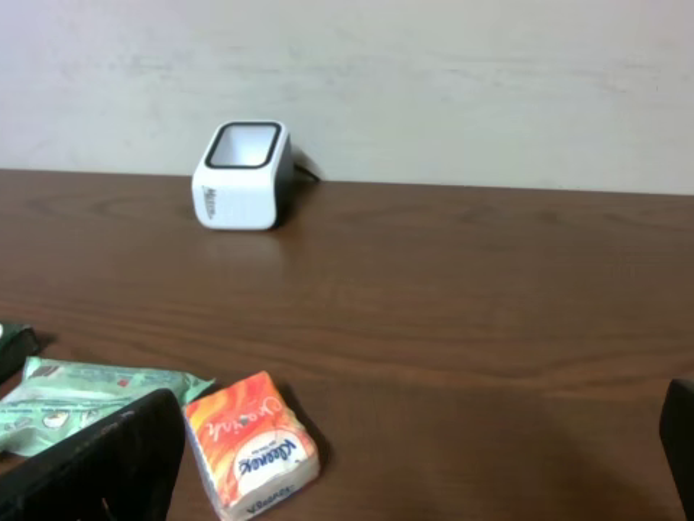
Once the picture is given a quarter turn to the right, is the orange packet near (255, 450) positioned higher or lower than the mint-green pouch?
Lower
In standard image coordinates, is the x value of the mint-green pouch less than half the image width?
Yes
